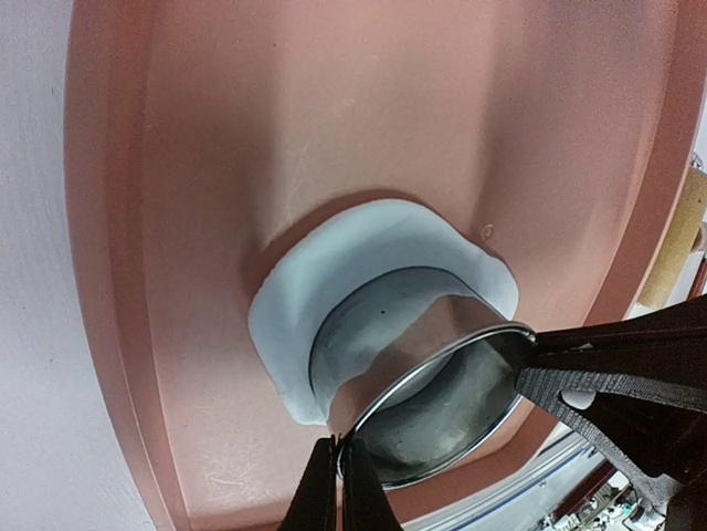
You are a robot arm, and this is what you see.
Q1. Find the distance between the spot at (521,257) and the camera.
A1. The spot at (521,257) appears at a camera distance of 0.131 m.

Q2. Please determine whether the spot at (259,447) is closer to the camera than the spot at (467,294). Write 1 for yes and 0 for no.
A2. 0

Q3. What's the distance to the dough seen at (331,266) from the camera position?
A3. Seen from the camera, the dough seen at (331,266) lies at a depth of 0.097 m.

Q4. Of the spot at (175,73) and the spot at (322,313), which is a longer way from the camera?
A4. Comparing the spot at (175,73) with the spot at (322,313), the object at greater depth is the spot at (322,313).

Q5. Calculate the distance from the dough seen at (331,266) to the spot at (467,294).
A5. The Euclidean distance from the dough seen at (331,266) to the spot at (467,294) measures 0.040 m.

Q6. How far away from the viewer does the spot at (444,103) sit?
A6. The estimated depth of the spot at (444,103) from the camera is 0.091 m.

Q7. Find the distance between the spot at (259,447) and the spot at (328,50).
A7. Between the spot at (259,447) and the spot at (328,50), the distance is 0.131 m.

Q8. Checking: how far is the spot at (328,50) from my camera right now?
A8. The spot at (328,50) lies at roughly 0.075 m from the camera.

